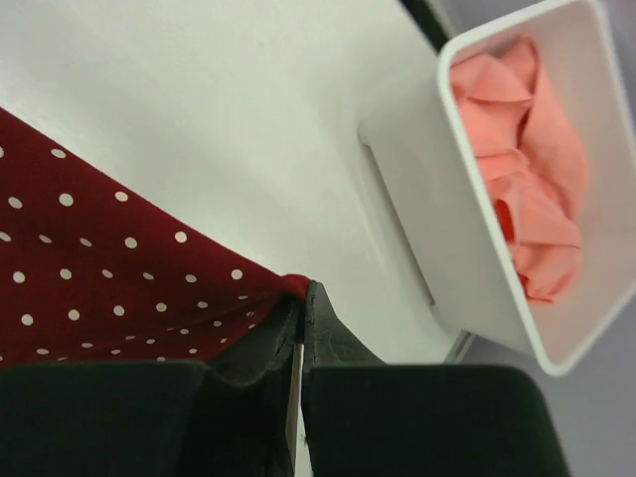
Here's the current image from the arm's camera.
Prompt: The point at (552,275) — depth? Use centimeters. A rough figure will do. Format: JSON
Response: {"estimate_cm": 48}

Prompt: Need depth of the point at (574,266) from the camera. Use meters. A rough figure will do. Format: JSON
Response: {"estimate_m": 0.49}

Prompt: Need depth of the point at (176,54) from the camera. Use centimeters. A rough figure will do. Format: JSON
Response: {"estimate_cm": 38}

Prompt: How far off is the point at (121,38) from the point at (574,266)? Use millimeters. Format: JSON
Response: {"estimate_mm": 562}

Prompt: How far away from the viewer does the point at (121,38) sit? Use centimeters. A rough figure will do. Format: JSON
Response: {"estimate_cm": 36}

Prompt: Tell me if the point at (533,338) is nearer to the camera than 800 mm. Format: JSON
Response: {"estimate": true}

